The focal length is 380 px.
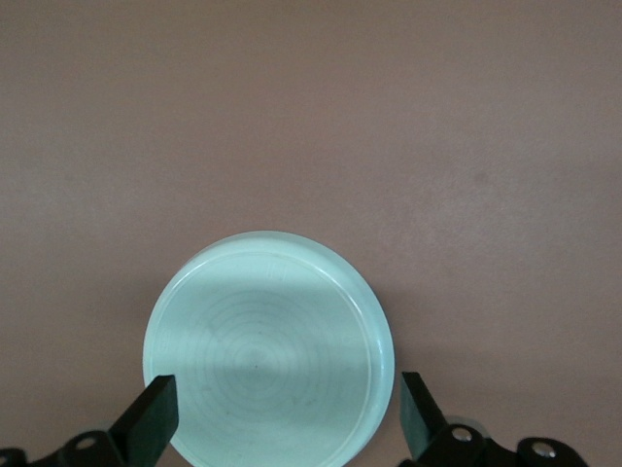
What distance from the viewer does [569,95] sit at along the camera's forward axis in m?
0.24

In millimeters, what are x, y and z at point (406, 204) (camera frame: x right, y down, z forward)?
(64, -23, 259)

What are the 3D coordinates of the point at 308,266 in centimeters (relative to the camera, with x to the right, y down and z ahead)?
(-0.3, 1.8, 24.1)

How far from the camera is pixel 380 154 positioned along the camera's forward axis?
26.3 cm

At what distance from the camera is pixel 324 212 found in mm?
268

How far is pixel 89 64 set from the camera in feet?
0.99

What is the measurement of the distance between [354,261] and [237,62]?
17.2 centimetres

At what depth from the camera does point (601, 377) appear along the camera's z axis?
236mm

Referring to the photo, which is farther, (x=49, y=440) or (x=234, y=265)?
(x=49, y=440)

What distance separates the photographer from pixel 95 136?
29.7 centimetres

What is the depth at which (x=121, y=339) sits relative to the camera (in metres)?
0.29

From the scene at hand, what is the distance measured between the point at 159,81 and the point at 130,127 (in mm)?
43

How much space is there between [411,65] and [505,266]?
5.96 inches

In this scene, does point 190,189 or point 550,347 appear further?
point 190,189

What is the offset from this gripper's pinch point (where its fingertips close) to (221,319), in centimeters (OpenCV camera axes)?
(-5.2, -0.8, 8.6)

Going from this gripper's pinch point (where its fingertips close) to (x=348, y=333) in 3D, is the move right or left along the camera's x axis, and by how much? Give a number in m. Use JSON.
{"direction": "right", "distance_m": 0.032}

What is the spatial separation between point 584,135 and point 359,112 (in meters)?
0.15

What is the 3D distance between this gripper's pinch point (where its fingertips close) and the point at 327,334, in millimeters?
78

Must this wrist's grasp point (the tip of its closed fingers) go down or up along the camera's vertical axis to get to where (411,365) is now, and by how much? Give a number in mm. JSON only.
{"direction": "down", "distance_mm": 24}

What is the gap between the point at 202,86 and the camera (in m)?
0.28

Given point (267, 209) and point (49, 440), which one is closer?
point (267, 209)

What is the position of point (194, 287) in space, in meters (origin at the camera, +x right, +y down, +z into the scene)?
(-0.080, 0.033, 0.253)

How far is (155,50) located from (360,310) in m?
0.25

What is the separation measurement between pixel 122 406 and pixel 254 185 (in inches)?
7.74

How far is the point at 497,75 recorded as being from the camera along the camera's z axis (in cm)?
25.3
